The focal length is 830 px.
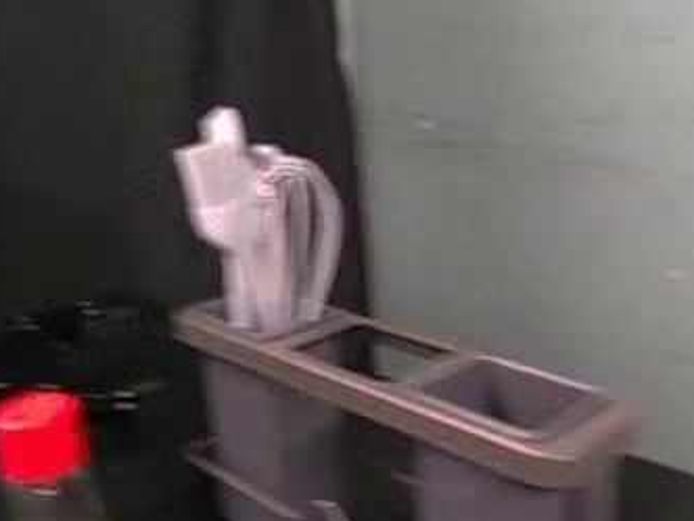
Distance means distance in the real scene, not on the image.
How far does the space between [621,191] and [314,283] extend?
1.787ft

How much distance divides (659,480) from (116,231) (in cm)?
68.6

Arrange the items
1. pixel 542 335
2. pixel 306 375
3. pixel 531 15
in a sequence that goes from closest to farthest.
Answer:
pixel 306 375, pixel 531 15, pixel 542 335

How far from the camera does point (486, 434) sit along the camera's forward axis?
11.42 inches

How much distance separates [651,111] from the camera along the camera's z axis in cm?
80.7

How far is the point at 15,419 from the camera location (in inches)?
11.70

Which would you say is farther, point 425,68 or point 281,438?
point 425,68

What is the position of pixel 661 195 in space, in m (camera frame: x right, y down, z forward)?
(0.320, -0.066, 0.821)

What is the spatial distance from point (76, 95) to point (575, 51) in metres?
0.545

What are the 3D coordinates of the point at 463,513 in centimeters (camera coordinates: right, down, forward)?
(4.5, 9.9, 31.8)

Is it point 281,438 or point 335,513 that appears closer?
point 335,513

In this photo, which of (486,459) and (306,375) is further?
(306,375)

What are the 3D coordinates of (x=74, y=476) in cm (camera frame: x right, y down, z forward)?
(-10.0, 7.9, 30.5)

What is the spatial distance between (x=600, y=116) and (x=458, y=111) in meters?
0.181

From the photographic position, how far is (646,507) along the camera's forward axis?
516mm

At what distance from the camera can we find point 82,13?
907 mm

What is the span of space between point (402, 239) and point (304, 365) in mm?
725

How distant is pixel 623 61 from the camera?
814 mm

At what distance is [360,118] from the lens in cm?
107.3

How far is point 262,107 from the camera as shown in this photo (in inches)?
40.55

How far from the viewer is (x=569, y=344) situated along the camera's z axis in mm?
939

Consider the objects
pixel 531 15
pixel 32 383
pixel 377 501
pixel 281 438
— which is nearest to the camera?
pixel 281 438

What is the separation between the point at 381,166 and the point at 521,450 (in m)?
0.814
